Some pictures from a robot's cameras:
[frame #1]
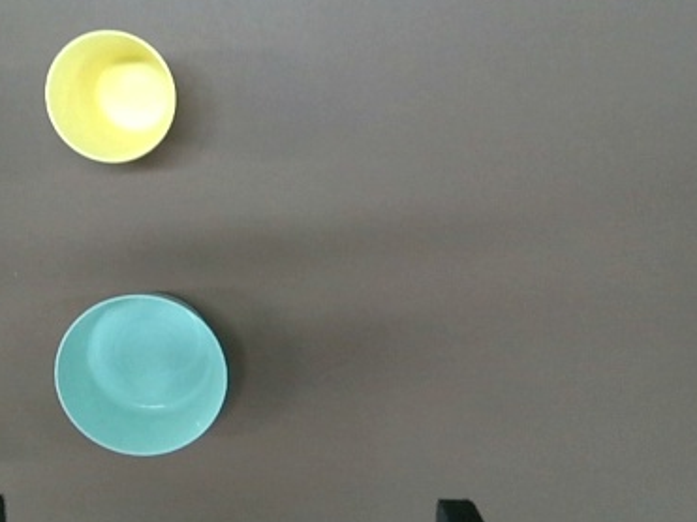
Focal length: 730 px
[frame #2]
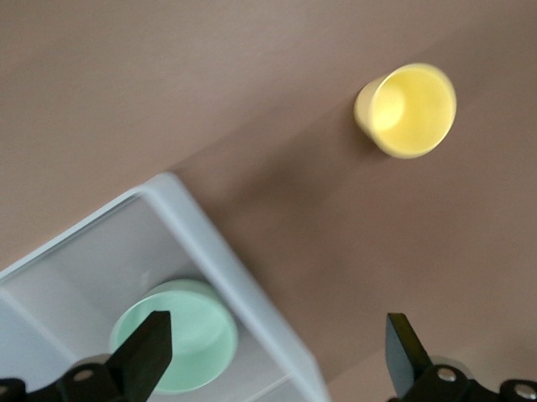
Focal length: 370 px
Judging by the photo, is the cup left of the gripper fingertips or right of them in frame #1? Left
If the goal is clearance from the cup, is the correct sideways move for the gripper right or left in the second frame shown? Left
